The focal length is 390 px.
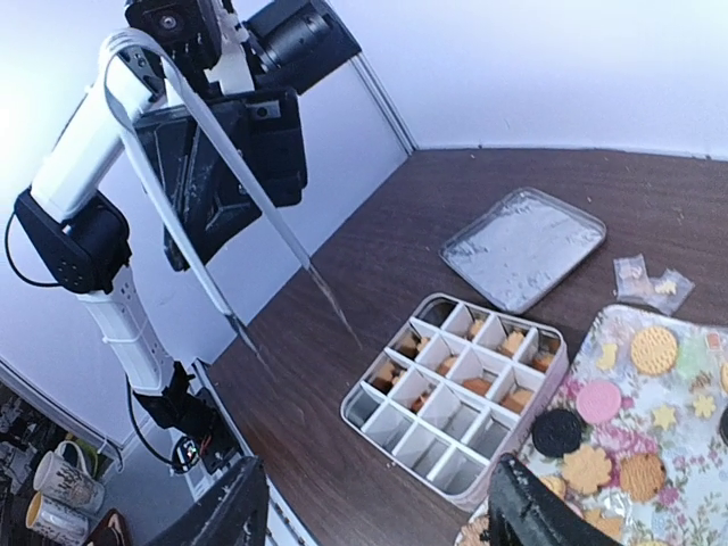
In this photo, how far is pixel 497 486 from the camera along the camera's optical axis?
0.274ft

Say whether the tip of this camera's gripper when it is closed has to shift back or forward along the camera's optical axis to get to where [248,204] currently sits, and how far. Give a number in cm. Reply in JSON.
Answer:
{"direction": "forward", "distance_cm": 10.4}

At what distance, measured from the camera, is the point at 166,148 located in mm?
164

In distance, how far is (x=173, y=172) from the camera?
159 mm

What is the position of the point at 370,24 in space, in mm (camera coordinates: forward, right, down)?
(726, 2, -534)

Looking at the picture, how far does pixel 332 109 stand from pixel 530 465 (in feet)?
2.59

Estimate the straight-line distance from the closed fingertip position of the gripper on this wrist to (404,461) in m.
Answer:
0.28

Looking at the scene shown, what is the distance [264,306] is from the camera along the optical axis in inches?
29.87

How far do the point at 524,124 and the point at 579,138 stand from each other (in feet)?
0.37

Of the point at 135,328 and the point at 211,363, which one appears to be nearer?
the point at 135,328

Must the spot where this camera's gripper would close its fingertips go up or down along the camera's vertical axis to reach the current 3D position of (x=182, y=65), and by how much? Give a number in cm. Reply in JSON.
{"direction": "up", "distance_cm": 15.2}

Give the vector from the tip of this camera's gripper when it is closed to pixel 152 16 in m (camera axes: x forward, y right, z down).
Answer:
(0.031, -0.095, -0.163)

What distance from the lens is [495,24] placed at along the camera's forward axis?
54.4 centimetres

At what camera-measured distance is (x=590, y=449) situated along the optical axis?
0.26 m

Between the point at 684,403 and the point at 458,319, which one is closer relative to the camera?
the point at 684,403

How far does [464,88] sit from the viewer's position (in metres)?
0.70

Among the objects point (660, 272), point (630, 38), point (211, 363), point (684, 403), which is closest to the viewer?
point (684, 403)

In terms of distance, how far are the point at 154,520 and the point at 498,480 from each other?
64.7 centimetres

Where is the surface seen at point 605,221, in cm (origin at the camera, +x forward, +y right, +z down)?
(44.9, 31.7, -6.5)

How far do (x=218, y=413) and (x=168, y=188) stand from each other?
52.5 centimetres

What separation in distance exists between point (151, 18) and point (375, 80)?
0.81m

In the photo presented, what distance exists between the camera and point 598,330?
1.122 feet

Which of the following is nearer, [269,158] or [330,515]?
[269,158]

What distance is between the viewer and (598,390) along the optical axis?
1.000 feet

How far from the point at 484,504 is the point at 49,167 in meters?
0.49

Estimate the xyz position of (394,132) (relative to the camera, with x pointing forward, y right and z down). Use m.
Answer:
(0.930, 0.062, -0.345)

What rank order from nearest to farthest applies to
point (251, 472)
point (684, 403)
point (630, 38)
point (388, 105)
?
point (251, 472)
point (684, 403)
point (630, 38)
point (388, 105)
